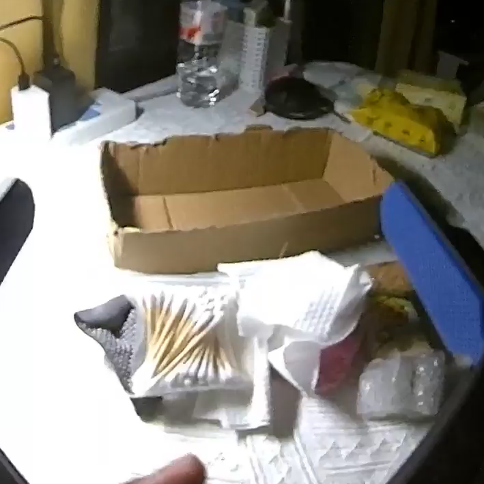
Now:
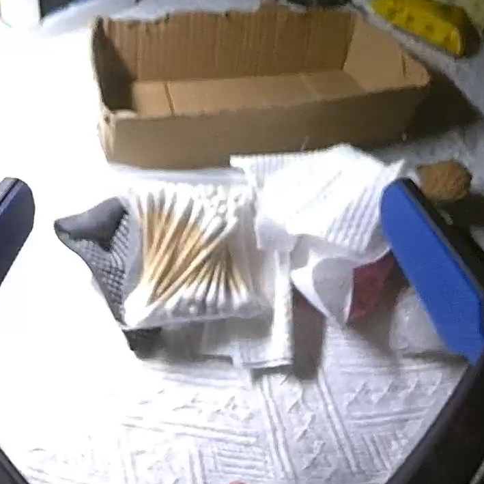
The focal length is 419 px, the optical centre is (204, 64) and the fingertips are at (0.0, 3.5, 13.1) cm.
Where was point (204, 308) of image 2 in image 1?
[196, 381]
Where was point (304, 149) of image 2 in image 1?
[282, 255]
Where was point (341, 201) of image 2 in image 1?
[307, 299]
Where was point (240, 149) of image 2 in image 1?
[226, 257]
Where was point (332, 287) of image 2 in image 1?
[302, 365]
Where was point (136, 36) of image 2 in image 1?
[138, 157]
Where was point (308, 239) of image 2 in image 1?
[282, 328]
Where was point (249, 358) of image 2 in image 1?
[235, 421]
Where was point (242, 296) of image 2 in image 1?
[227, 372]
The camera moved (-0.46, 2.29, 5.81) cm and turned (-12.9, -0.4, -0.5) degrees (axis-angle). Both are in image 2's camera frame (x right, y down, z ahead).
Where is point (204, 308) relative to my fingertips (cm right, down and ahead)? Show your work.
Match in image 1: (196, 381)
Lens distortion: too large to triangulate
Estimated depth ≈ 17.4 cm
Right of the camera ≈ 0.0 cm
Down from the camera ≈ 11.5 cm
Offset = (right, down, depth) - fingertips = (0.0, 11.5, 17.4) - (0.0, 3.5, 13.1) = (0.0, 8.0, 4.3) cm
Between the fingers? no
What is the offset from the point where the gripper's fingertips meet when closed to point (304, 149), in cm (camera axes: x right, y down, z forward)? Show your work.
Match in image 1: (282, 255)
Lens distortion: too large to triangulate
Estimated depth ≈ 31.1 cm
Right of the camera ≈ 7.7 cm
Down from the camera ≈ 6.5 cm
Offset = (right, down, depth) - fingertips = (7.7, 6.5, 31.1) - (0.0, 3.5, 13.1) = (7.7, 3.0, 18.0) cm
Between the fingers? no
